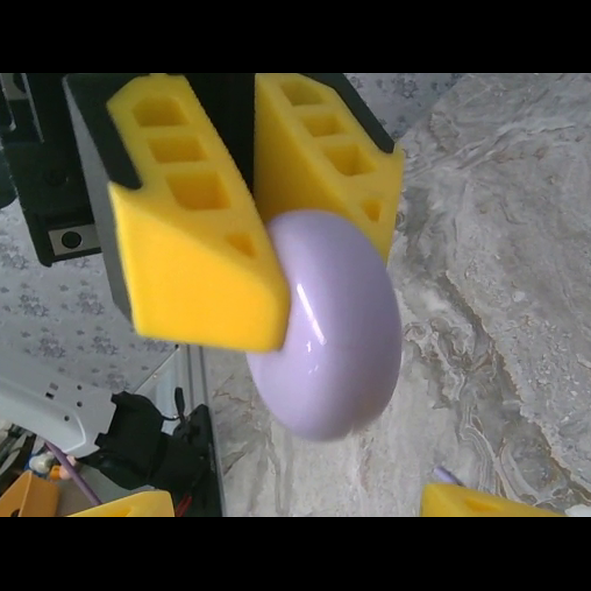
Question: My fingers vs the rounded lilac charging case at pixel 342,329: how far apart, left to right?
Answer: 0.008 m to the right.

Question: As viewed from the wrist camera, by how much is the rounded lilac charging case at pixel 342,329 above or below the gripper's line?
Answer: Should be 0.040 m up.

